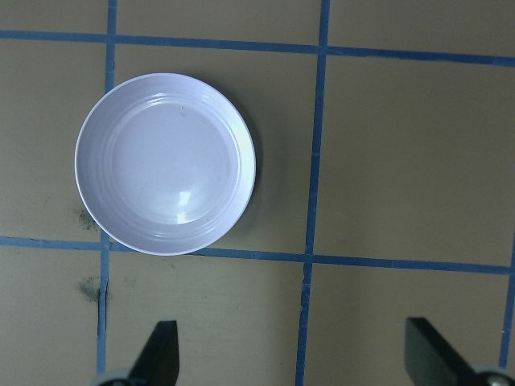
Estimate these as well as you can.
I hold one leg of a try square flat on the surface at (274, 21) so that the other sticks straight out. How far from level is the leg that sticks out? 90°.
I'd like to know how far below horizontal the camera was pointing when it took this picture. 86°.
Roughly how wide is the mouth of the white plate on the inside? 0.192 m.
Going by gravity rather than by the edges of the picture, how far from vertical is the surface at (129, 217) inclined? 63°.
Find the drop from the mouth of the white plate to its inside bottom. 0.023 m.
